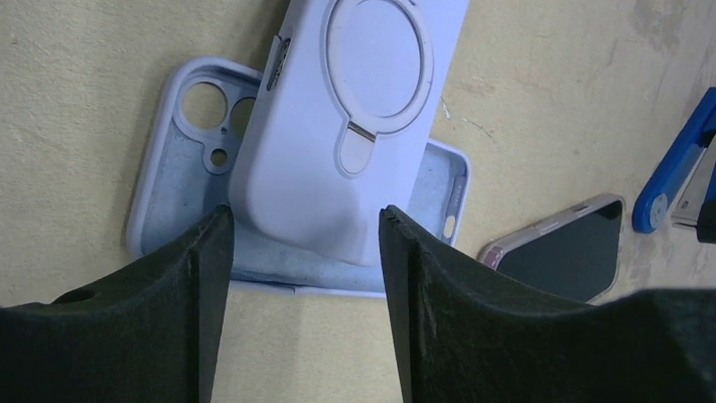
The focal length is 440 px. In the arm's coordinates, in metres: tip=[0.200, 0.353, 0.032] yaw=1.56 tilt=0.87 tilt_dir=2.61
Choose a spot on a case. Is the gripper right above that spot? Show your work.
Case: at (182, 185)
Where the gripper would land: (306, 212)
Error right in the picture ≈ -0.035 m
Error up in the picture ≈ 0.009 m
Picture right, in the arm's axes = (cos(yaw), sin(yaw)) = (cos(1.56), sin(1.56)) = (0.011, 1.000)
Picture up, in the arm's axes = (-sin(yaw), cos(yaw)) = (-1.000, 0.011)
Move = error right × picture right + error up × picture up = -0.035 × (0.011, 1.000) + 0.009 × (-1.000, 0.011) = (-0.009, -0.035) m
Target = tip + move = (0.200, 0.353) + (-0.009, -0.035) = (0.191, 0.318) m
Length of the move = √((-0.009)² + (-0.035)²) = 0.036 m
Lined up (within 0.02 m)? 0.036 ≥ 0.02, so no
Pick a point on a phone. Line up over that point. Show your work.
Phone: at (342, 115)
Where the gripper would land: (306, 212)
Error right in the picture ≈ 0.015 m
Error up in the picture ≈ 0.033 m
Picture right, in the arm's axes = (cos(yaw), sin(yaw)) = (cos(1.56), sin(1.56)) = (0.011, 1.000)
Picture up, in the arm's axes = (-sin(yaw), cos(yaw)) = (-1.000, 0.011)
Move = error right × picture right + error up × picture up = 0.015 × (0.011, 1.000) + 0.033 × (-1.000, 0.011) = (-0.033, 0.015) m
Target = tip + move = (0.200, 0.353) + (-0.033, 0.015) = (0.167, 0.368) m
Length of the move = √((-0.033)² + 0.015²) = 0.036 m
Already lined up (within 0.02 m)? 0.036 ≥ 0.02, so no
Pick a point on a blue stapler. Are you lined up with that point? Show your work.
Blue stapler: at (699, 153)
Where the gripper would land: (306, 212)
Error right in the picture ≈ 0.374 m
Error up in the picture ≈ -0.006 m (as if seen from straight overhead; perspective puts the point's pixel above the landing spot)
Picture right, in the arm's axes = (cos(yaw), sin(yaw)) = (cos(1.56), sin(1.56)) = (0.011, 1.000)
Picture up, in the arm's axes = (-sin(yaw), cos(yaw)) = (-1.000, 0.011)
Move = error right × picture right + error up × picture up = 0.374 × (0.011, 1.000) + (-0.006) × (-1.000, 0.011) = (0.010, 0.374) m
Target = tip + move = (0.200, 0.353) + (0.010, 0.374) = (0.210, 0.727) m
Length of the move = √(0.010² + 0.374²) = 0.374 m
Lined up (within 0.02 m)? 0.374 ≥ 0.02, so no
